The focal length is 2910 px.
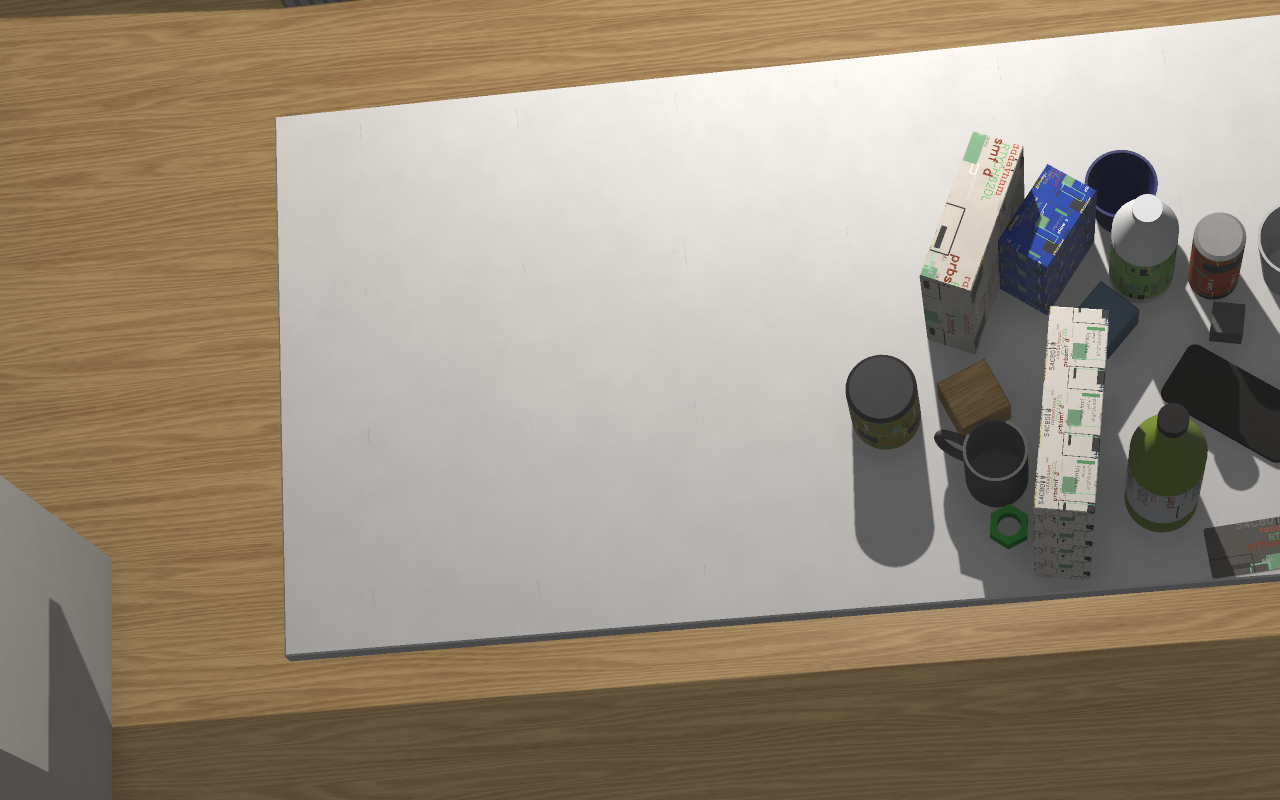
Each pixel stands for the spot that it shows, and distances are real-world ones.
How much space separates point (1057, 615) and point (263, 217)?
1.299m

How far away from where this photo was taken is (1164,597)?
3960mm

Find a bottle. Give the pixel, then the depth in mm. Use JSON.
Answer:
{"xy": [1143, 249], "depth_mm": 2957}

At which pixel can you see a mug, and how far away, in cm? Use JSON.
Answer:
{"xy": [991, 460], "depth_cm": 307.2}

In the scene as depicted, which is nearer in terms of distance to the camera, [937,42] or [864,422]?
[864,422]

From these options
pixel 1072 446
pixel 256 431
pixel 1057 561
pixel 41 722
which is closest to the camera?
pixel 1072 446

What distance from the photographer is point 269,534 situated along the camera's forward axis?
4.155m

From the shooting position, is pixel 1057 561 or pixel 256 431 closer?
pixel 1057 561

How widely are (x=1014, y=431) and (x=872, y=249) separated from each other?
29.5cm

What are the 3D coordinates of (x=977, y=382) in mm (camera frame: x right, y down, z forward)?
(353, -18, 3043)

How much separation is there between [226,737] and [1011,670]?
3.596 ft

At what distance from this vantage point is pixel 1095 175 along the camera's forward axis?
3087mm

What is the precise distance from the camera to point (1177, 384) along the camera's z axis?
10.053 feet

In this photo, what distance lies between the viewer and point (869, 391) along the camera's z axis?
3000 mm

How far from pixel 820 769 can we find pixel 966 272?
1221mm

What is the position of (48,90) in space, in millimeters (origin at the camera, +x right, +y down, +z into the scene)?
(-894, -468, 4400)

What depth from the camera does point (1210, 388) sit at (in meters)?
3.058

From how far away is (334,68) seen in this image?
171.14 inches

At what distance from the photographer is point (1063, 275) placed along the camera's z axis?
307.0cm
